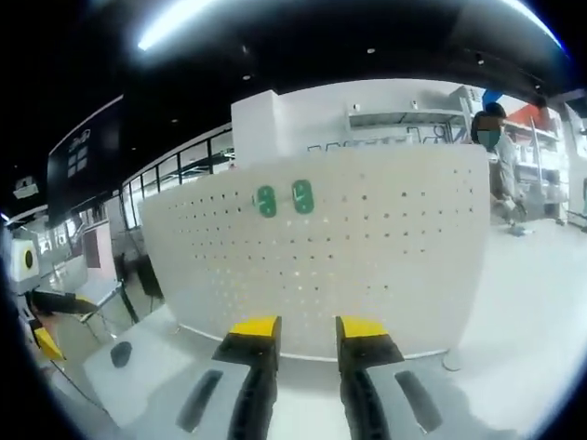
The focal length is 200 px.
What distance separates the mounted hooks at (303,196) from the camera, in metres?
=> 0.254
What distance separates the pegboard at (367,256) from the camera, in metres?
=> 0.245
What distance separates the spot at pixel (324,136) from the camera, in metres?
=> 2.563
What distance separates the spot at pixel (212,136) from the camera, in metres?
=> 3.655
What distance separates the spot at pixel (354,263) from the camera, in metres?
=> 0.252
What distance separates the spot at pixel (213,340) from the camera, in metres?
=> 0.400
